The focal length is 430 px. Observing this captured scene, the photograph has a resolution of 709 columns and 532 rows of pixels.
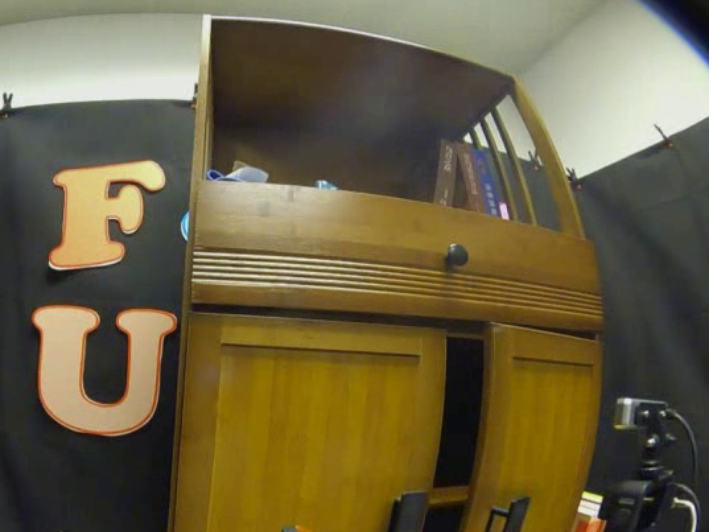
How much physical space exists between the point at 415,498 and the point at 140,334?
2.219 feet

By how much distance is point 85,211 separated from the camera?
0.842 meters

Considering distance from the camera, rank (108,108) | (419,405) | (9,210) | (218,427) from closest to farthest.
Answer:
1. (218,427)
2. (419,405)
3. (9,210)
4. (108,108)

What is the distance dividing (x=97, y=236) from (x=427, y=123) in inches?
32.54

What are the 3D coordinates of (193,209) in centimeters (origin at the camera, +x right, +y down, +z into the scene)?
(-16.7, -7.3, 42.9)

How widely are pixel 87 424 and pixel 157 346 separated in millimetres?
256

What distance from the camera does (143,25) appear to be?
1183 mm

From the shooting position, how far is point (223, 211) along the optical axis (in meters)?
0.424

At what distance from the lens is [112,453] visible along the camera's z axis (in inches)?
27.77

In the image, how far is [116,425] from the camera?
72.0 cm

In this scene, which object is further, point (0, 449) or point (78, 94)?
point (78, 94)

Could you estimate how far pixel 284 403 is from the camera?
1.272 ft

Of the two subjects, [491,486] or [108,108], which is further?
[108,108]

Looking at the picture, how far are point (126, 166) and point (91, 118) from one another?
0.262m

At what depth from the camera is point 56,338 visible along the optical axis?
72.4 centimetres

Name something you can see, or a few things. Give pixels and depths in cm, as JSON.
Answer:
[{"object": "drawer knob", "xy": [454, 256], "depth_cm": 47.5}, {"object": "dark handle", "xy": [408, 531], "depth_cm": 37.2}, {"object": "wooden shoe cabinet", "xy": [384, 273], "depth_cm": 45.4}]

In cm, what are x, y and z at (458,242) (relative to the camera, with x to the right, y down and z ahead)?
(12.9, -3.6, 50.6)

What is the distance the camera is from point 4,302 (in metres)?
0.709
